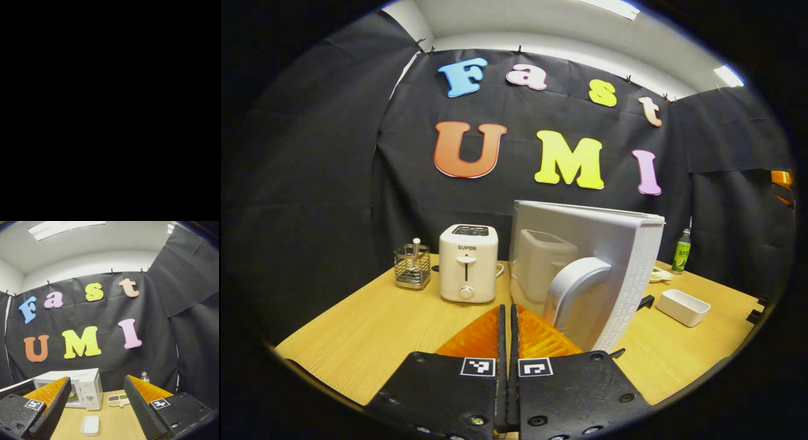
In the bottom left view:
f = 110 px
(1) What's the range from the camera to the sandwich at (72, 396)? [inches] Just the number.
Solution: 21.8
(2) Estimate the camera's range to the small divided dish at (117, 399). [inches] Just the number.
Solution: 23.3
(3) How far would I have to move to get from the white microwave at (88, 385) to the small divided dish at (117, 399) in a straight line? [inches] Just the number.
Solution: 11.8
(4) I want to know how far the sandwich at (72, 396) is from point (93, 354). [inches] Just the number.
Solution: 19.0
(5) What's the distance to point (119, 272) from the camera position? [inches] Just the number.
Solution: 46.3
(6) Which one is closer to the lens, the white microwave at (88, 385) or point (23, 276), in this image?
Solution: white microwave at (88, 385)
(7) Of point (179, 318) and point (78, 374), which sits deeper in the scene?
Solution: point (179, 318)
(8) Point (181, 344) — depth? [inches] Just the number.
Solution: 32.3
